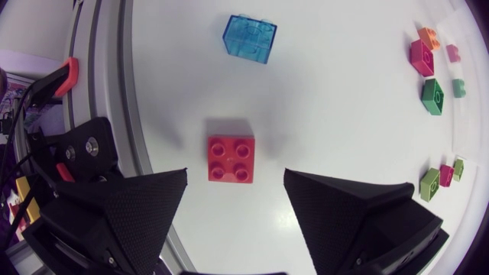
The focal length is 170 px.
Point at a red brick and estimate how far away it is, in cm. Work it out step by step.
Position in the image: (231, 156)
Endpoints: (207, 158), (254, 159)
Apparent size = sqrt((254 - 207)^2 + (159 - 158)^2) = 47 px
True size: about 3.2 cm
Depth = focal length * true size / apparent size = 170 * 3.2 / 47 = 11.6 cm
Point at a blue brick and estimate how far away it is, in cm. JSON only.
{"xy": [250, 38], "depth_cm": 9.8}
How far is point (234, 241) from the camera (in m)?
0.140
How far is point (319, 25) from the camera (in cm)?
12.1
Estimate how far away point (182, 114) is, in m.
0.135
